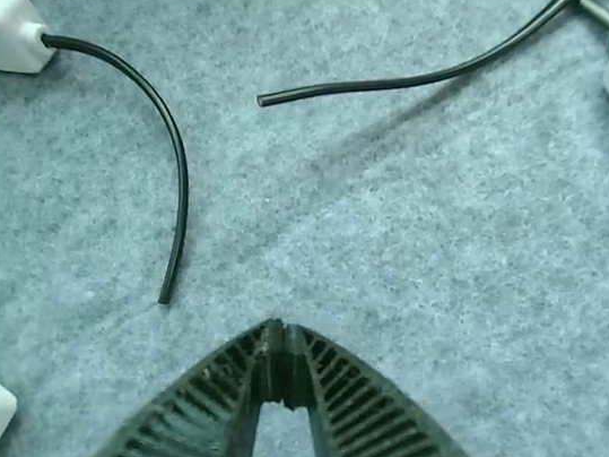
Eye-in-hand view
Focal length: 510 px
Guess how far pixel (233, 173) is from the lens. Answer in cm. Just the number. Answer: 19.2
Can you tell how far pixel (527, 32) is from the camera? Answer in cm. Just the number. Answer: 17.9
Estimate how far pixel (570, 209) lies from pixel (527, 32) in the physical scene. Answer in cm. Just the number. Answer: 6.7
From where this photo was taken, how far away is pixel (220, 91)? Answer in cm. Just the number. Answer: 20.7
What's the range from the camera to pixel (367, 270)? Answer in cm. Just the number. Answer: 16.6
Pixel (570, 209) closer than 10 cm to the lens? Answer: no
